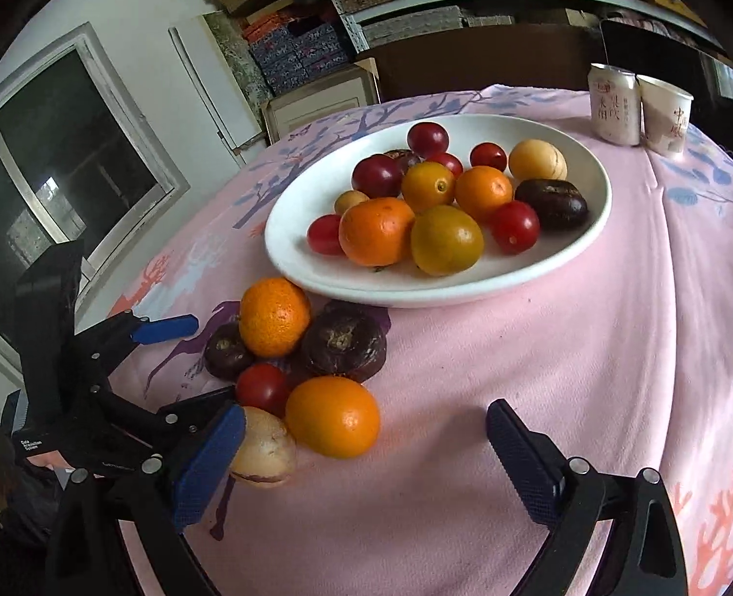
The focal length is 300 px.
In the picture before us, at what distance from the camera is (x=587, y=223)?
0.130 metres

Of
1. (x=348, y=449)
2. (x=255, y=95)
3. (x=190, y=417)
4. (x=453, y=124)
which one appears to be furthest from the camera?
(x=255, y=95)

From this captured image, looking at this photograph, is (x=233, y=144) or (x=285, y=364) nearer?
(x=285, y=364)

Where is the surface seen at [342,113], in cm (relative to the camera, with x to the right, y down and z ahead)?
(-5.0, -39.1, 54.7)

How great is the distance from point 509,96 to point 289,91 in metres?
1.210

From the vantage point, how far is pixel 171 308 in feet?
0.927

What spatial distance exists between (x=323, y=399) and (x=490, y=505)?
0.258 ft

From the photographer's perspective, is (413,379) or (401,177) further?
(401,177)

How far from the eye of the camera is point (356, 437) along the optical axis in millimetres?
106

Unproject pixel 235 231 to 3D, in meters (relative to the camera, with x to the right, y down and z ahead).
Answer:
(-0.159, -0.083, 0.336)

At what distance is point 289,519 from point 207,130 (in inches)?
60.68

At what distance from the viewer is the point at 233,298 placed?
0.799 feet

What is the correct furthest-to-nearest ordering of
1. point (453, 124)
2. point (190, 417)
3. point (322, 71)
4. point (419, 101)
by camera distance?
point (322, 71), point (419, 101), point (453, 124), point (190, 417)

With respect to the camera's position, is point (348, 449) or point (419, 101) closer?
point (348, 449)

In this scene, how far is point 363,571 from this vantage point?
8.2cm

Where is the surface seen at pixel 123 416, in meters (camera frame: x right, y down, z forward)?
(-0.131, 0.061, 0.112)

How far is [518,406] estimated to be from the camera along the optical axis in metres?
0.109

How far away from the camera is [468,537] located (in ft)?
0.265

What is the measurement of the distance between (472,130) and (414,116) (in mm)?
195

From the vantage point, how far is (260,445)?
0.105 meters

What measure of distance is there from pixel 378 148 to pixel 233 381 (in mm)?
260

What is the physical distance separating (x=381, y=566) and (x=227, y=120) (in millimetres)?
1634

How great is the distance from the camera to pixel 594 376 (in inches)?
3.99
